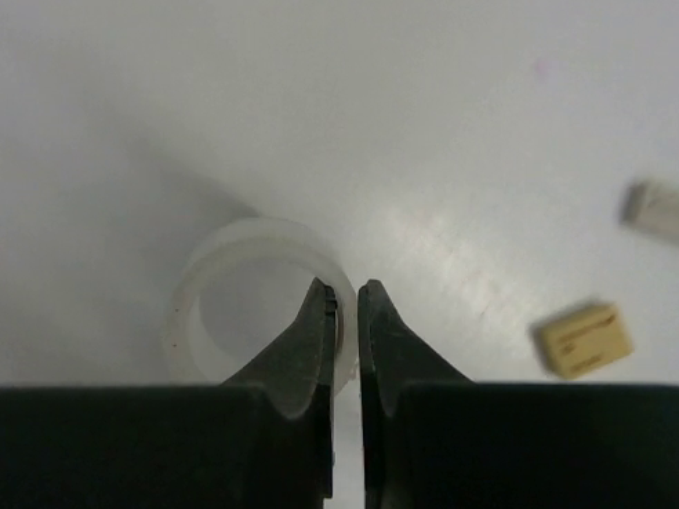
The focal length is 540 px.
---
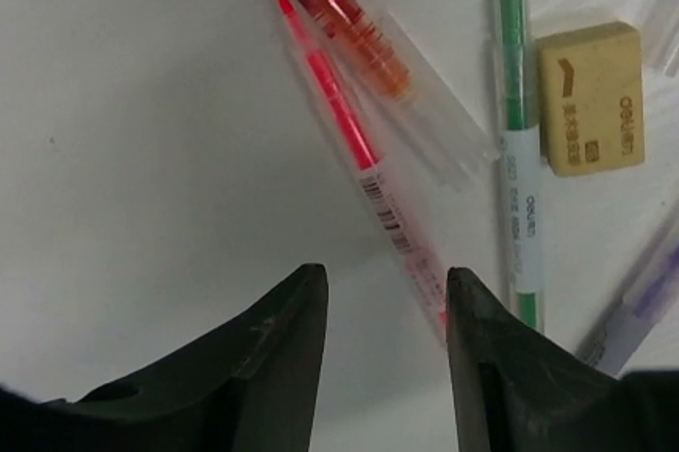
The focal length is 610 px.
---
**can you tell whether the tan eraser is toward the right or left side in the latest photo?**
Right

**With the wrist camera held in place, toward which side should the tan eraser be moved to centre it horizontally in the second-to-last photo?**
Left

